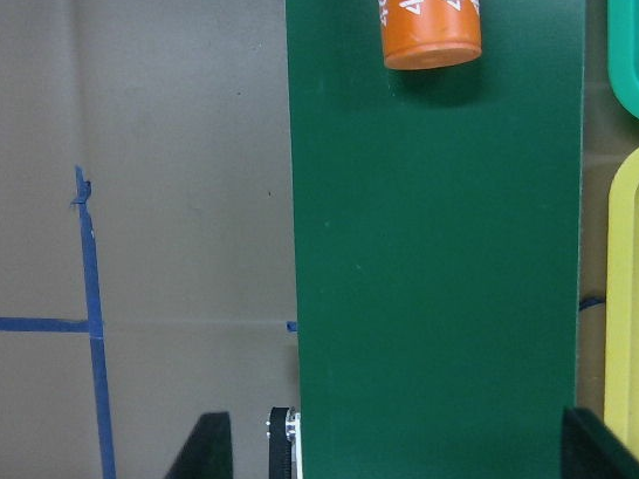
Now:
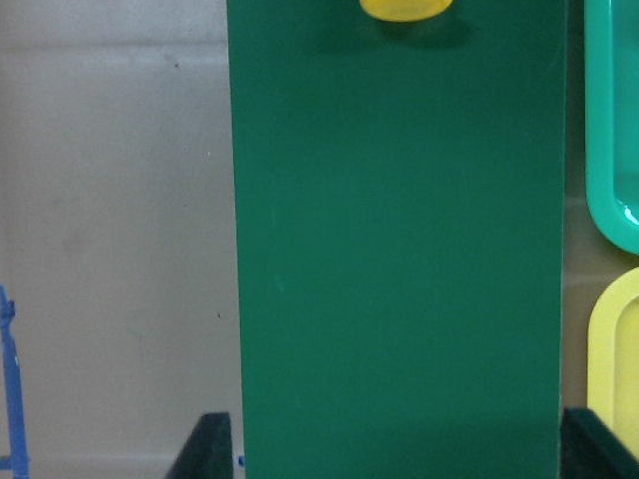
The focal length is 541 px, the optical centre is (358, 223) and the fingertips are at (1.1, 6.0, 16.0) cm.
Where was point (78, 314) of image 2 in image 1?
[146, 192]
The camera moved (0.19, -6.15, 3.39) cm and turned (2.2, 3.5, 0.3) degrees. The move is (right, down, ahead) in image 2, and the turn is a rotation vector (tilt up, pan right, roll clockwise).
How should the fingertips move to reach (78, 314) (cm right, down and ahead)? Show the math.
Match in image 1: (146, 192)
Lens distortion: small
Corrected for the turn = (146, 192) rotated by (-2.2, -3.5, -0.3) degrees = (107, 213)
Shift in y = 213 − 314 = -101 px
Pixels from centre = 213 − 223 = -10 px
Depth = (focal length × move down − pixels from centre × move ahead) ÷ shift = (541 × (-6.15) − (-10) × 3.39) ÷ (-101) = (-3327.15 − (-33.9)) ÷ (-101) = -3293.25 ÷ (-101) = 32.6 cm
Right of the camera = (x − centre x) × depth ÷ focal length = (78 − 358) × 32.6 ÷ 541 = -16.9 cm
Down from the camera = (y − centre y) × depth ÷ focal length = (314 − 223) × 32.6 ÷ 541 = 5.5 cm
From the fingertips = (right, down, depth) − fingertips = (-16.9, 5.5, 32.6) − (1.1, 6.0, 16.0) = (-18.0, -0.5, 16.6) cm
If I closed now, would that point be between the fingertips? no
